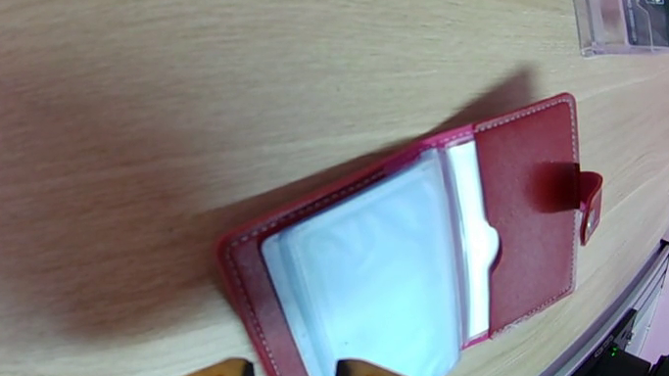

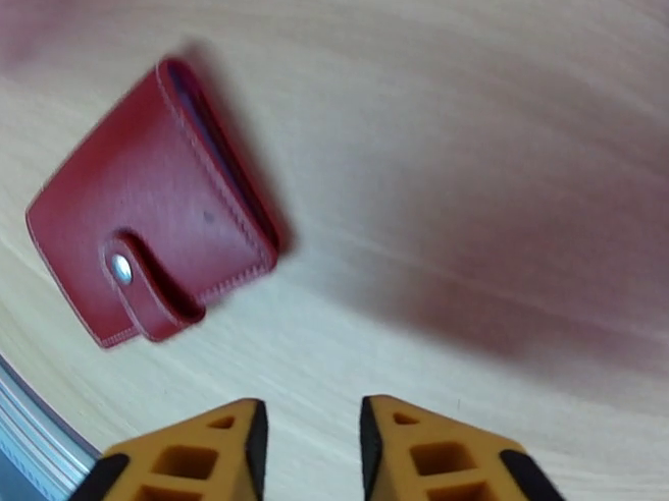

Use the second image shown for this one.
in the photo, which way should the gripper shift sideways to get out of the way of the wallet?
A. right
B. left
A
